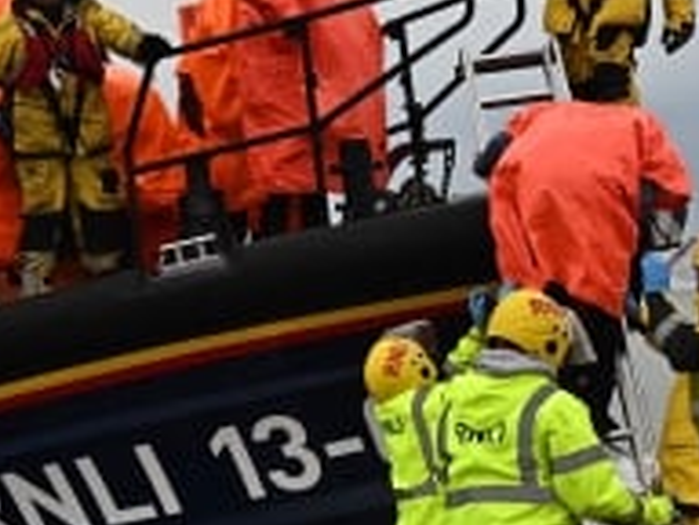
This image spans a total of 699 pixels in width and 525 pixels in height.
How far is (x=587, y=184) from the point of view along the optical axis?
4.35 m

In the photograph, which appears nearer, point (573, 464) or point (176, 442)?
point (573, 464)

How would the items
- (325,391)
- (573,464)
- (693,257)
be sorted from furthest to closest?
(325,391) > (693,257) > (573,464)

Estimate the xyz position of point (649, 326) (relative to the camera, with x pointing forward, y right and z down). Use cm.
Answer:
(436, 86, 18)

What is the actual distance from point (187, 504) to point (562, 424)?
216cm

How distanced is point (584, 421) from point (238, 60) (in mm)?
2541

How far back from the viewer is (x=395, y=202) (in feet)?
18.8

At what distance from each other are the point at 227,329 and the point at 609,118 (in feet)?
5.19

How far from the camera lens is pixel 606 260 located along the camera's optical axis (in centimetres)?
437

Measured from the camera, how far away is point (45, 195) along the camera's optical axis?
229 inches

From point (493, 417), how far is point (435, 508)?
1.88 ft

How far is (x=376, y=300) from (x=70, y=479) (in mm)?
1347

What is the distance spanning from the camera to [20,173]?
5.81 meters

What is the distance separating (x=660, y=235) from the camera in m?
4.61

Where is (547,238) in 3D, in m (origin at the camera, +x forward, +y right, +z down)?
(4.41, 0.57, -0.07)

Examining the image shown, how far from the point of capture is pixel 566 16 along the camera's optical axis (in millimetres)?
5536

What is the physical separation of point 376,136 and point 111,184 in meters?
0.99

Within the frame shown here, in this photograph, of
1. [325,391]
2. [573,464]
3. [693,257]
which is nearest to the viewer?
[573,464]

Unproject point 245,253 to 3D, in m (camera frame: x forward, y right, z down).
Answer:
(5.35, -0.34, -0.03)

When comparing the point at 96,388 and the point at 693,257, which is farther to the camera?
the point at 96,388

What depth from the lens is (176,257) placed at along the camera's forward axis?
550 cm

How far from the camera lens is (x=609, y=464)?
3795 mm
